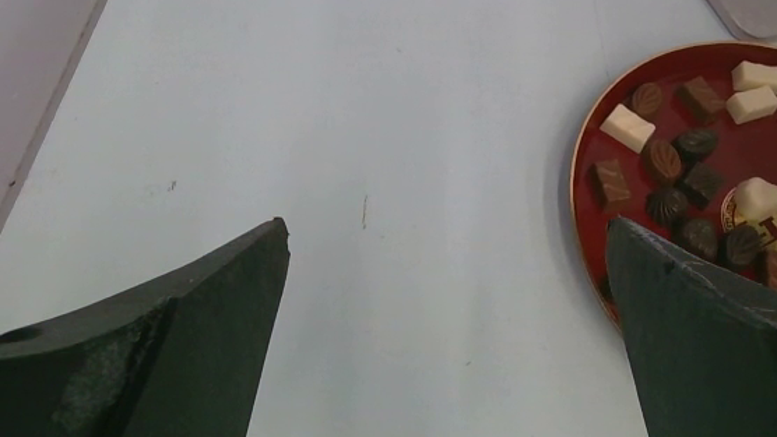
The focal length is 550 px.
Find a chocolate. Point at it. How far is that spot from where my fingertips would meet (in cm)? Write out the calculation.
Where the fingertips would meet: pixel (445, 233), depth: about 14.9 cm
Chocolate: pixel (696, 94), depth: about 42.5 cm
Forward = object depth - fingertip depth = 42.5 - 14.9 = 27.6 cm
Right of the fingertips: about 19.3 cm
Down from the fingertips: about -7.5 cm
Straight-line distance = sqrt(forward^2 + right^2 + down^2) = sqrt(27.6^2 + 19.3^2 + (-7.5)^2) = 34.5 cm
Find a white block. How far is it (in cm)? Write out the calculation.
Position in the image: (622, 124)
Edge pixels: (610, 116), (648, 140)
Size in the image = sqrt((648 - 610)^2 + (140 - 116)^2) = 45 px
Physical size: about 3.3 cm
Depth = focal length * physical size / size in the image = 550 * 3.3 / 45 = 40.3 cm
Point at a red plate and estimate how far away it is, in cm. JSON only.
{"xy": [762, 148], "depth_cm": 42.0}
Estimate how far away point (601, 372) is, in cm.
34.2
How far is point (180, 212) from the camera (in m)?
0.380
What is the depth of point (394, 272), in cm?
36.6
